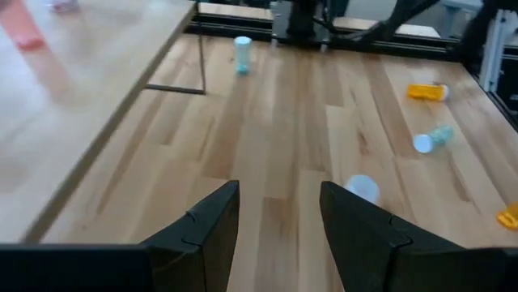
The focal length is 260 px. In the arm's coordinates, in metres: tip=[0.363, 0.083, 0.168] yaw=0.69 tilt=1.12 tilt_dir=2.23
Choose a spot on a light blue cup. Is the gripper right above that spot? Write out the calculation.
Light blue cup: pixel (241, 40)
Where the gripper would land: below the picture
Error right in the picture ≈ -0.037 m
Error up in the picture ≈ 0.387 m
Picture right, in the arm's axes = (cos(yaw), sin(yaw)) = (cos(0.69), sin(0.69)) = (0.771, 0.637)
Picture up, in the arm's axes = (-sin(yaw), cos(yaw)) = (-0.637, 0.771)
Move = error right × picture right + error up × picture up = -0.037 × (0.771, 0.637) + 0.387 × (-0.637, 0.771) = (-0.275, 0.275) m
Target = tip + move = (0.363, 0.083) + (-0.275, 0.275) = (0.088, 0.358) m
Distance to move = √((-0.275)² + 0.275²) = 0.389 m
Lined up (within 0.02 m)? 0.389 ≥ 0.02, so no
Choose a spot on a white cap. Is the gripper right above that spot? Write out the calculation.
White cap: pixel (423, 142)
Where the gripper would land: below the picture
Error right in the picture ≈ 0.233 m
Error up in the picture ≈ 0.204 m
Picture right, in the arm's axes = (cos(yaw), sin(yaw)) = (cos(0.69), sin(0.69)) = (0.771, 0.637)
Picture up, in the arm's axes = (-sin(yaw), cos(yaw)) = (-0.637, 0.771)
Move = error right × picture right + error up × picture up = 0.233 × (0.771, 0.637) + 0.204 × (-0.637, 0.771) = (0.050, 0.306) m
Target = tip + move = (0.363, 0.083) + (0.050, 0.306) = (0.413, 0.389) m
Distance to move = √(0.050² + 0.306²) = 0.310 m
Lined up (within 0.02 m)? 0.310 ≥ 0.02, so no
